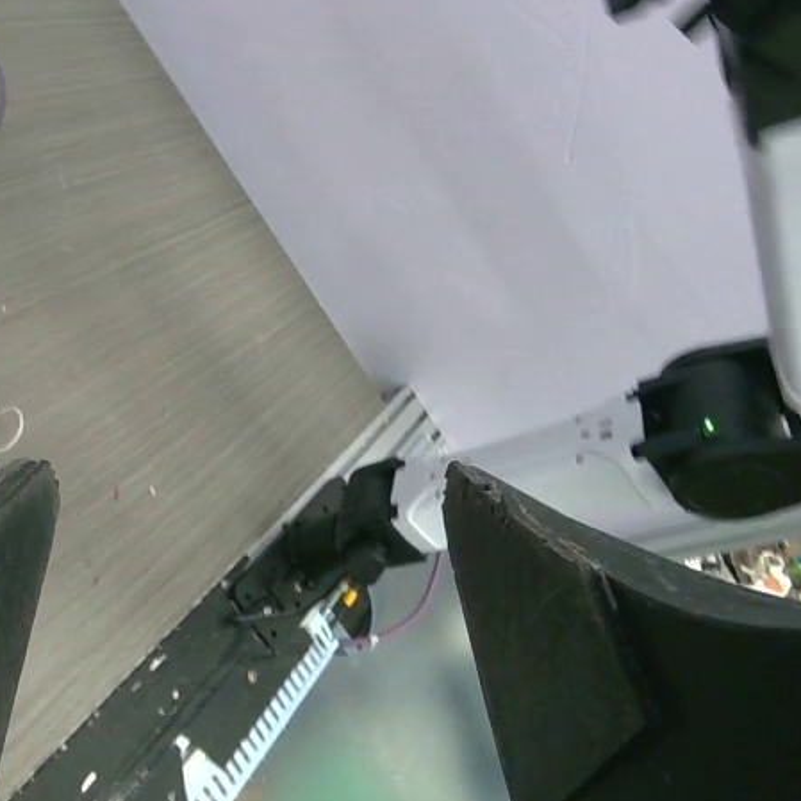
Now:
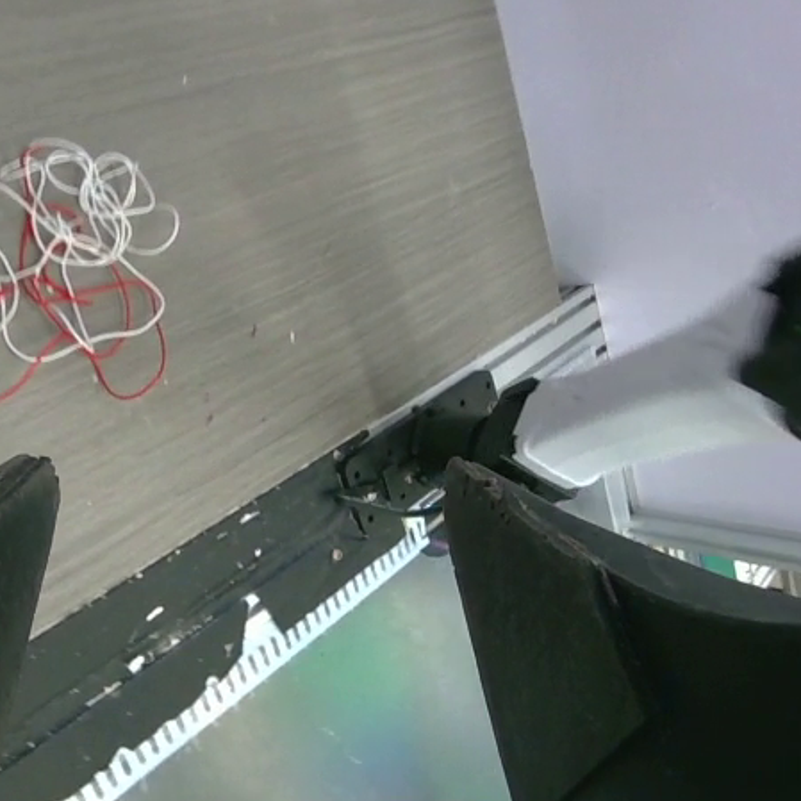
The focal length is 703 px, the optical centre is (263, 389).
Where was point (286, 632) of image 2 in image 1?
[225, 767]
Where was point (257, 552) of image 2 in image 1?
[175, 694]
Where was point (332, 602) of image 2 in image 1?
[262, 724]
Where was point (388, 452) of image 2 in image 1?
[271, 569]
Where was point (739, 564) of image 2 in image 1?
hidden
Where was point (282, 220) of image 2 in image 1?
[117, 396]
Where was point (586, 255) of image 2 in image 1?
[395, 363]
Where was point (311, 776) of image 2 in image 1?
out of view
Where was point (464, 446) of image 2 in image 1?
[330, 543]
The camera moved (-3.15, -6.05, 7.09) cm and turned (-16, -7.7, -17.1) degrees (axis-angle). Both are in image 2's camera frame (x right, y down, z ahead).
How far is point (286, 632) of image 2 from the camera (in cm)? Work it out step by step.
Match in image 1: (225, 767)
Lens distortion: small
Corrected for the turn = (225, 767) rotated by (16, 7.7, 17.1) degrees = (247, 532)
Shift in y = 532 - 632 = -100 px
Pixels from centre = 532 - 389 = 143 px
Depth = (focal length * move down - pixels from centre * move ahead) / shift = (703 * (-6.05) - 143 * 7.09) / (-100) = (-4253.15 - 1013.87) / (-100) = -5267.02 / (-100) = 52.7 cm
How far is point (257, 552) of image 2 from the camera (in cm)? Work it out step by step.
Match in image 1: (175, 694)
Lens distortion: small
Corrected for the turn = (175, 694) rotated by (16, 7.7, 17.1) degrees = (221, 459)
Shift in y = 459 - 552 = -93 px
Pixels from centre = 459 - 389 = 70 px
Depth = (focal length * move down - pixels from centre * move ahead) / shift = (703 * (-6.05) - 70 * 7.09) / (-93) = (-4253.15 - 496.3) / (-93) = -4749.45 / (-93) = 51.1 cm
